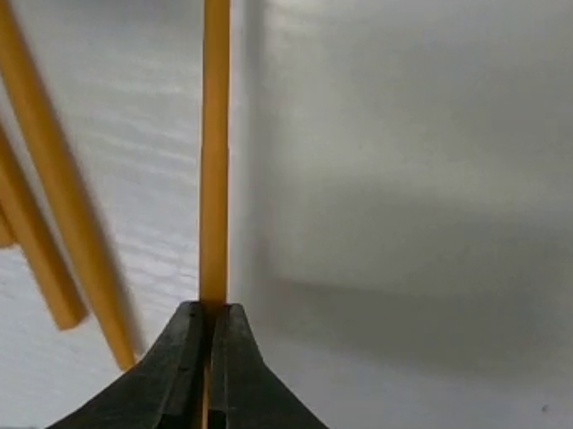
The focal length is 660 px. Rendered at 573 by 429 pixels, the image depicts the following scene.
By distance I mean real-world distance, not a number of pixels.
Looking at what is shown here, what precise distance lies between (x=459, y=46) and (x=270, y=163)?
51mm

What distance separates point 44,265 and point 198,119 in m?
0.059

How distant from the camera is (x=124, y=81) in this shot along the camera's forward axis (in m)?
0.163

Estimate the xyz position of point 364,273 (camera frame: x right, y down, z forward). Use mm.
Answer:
(19, 15, 168)

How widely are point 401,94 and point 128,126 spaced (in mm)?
68

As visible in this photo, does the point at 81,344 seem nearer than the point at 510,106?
No

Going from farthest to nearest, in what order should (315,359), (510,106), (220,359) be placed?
(315,359) → (510,106) → (220,359)

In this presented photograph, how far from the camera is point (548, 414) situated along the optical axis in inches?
6.76

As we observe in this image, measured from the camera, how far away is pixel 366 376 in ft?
0.575

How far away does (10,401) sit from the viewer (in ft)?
0.626

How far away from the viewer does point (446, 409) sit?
175mm

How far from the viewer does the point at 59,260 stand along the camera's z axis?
0.178 metres

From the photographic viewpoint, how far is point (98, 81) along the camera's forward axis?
0.538ft

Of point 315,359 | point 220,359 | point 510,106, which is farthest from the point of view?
point 315,359

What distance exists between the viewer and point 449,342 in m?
0.170

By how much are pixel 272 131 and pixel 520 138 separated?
0.058 m

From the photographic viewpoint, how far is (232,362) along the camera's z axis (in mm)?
103

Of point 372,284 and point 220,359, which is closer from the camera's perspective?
point 220,359

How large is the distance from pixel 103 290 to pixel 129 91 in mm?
54

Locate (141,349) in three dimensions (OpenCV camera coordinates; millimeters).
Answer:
(-41, 38, 181)

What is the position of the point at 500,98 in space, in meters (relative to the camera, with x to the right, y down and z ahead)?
(0.048, -0.026, 0.155)

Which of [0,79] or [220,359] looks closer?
[220,359]

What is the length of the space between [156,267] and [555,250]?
10.0 cm
